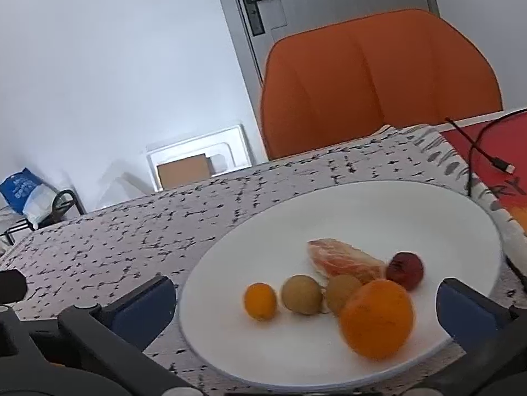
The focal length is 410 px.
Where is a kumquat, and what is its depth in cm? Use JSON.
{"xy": [259, 301], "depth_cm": 25.2}
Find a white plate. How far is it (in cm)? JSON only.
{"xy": [429, 215], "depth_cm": 28.3}
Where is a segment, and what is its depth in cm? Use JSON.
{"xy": [344, 260], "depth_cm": 26.3}
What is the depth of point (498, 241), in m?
0.211
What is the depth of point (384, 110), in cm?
79.9
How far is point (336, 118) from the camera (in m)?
0.765
